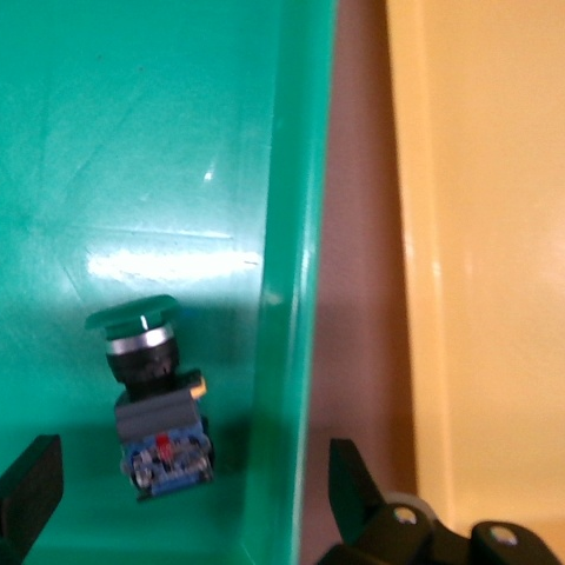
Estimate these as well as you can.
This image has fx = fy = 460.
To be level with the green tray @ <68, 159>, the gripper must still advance 6.2 centimetres.
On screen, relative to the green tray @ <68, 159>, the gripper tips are lower.
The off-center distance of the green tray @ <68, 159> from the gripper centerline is 6.4 centimetres left.
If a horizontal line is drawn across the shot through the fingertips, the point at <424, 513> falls below it.
